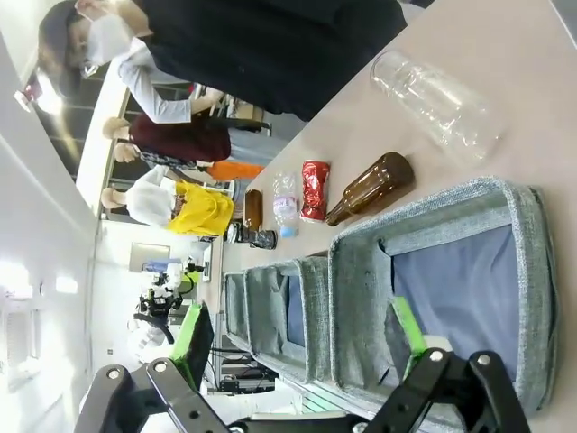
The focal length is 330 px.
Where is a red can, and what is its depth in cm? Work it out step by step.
Pixel: (315, 170)
Endpoints: (313, 221), (316, 160)
Size in the image = √((316 − 313)² + (221 − 160)²) = 61 px
Physical size ≈ 12.2 cm
Distance = focal length × physical size ÷ size in the image = 330 × 12.2 ÷ 61 = 66.0 cm
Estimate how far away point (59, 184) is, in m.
3.393
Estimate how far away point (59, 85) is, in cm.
59.6
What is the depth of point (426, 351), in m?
0.096
